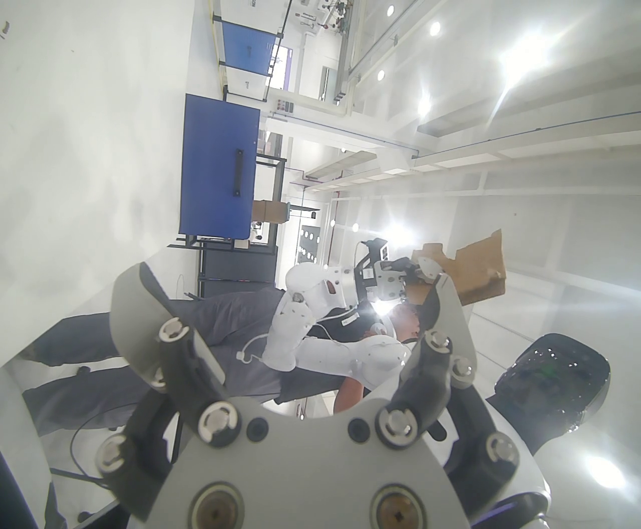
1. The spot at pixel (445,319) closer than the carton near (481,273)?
yes
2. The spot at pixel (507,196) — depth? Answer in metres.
4.284 m
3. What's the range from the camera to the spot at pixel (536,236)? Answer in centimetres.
392.4 cm
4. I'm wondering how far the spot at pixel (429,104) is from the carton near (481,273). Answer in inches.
236.4 in
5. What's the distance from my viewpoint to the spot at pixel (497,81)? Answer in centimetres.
376.2 cm
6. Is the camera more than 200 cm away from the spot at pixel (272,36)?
yes
